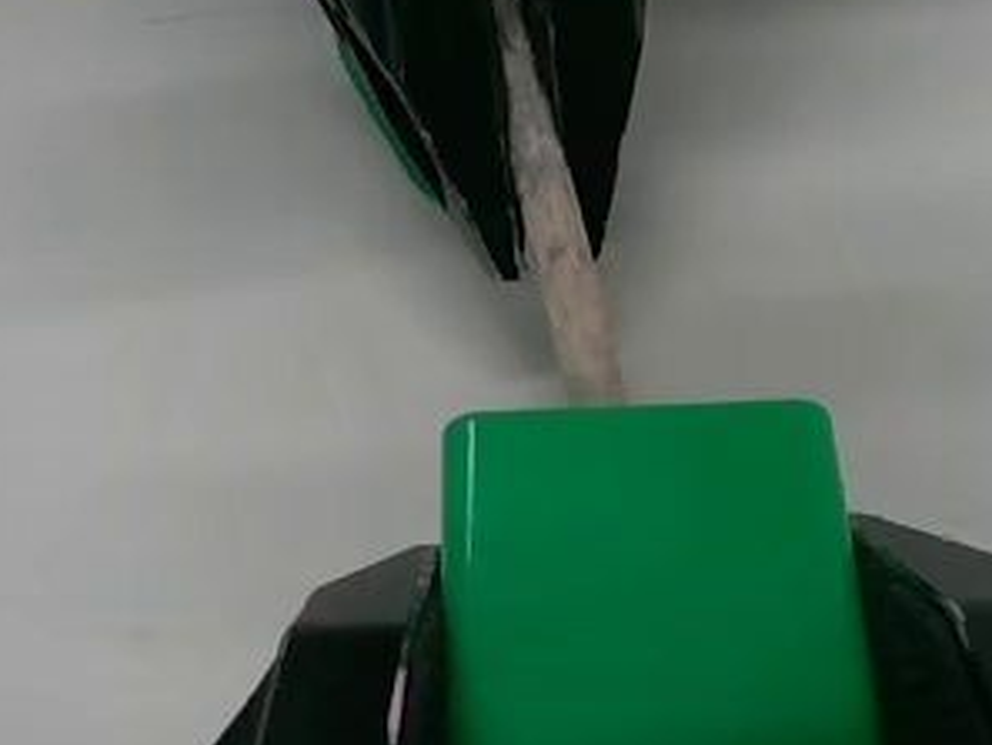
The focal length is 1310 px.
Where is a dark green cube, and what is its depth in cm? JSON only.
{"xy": [646, 623], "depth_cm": 8.1}
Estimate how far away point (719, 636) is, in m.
0.080
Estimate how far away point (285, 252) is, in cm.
13.0
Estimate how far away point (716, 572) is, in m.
0.082
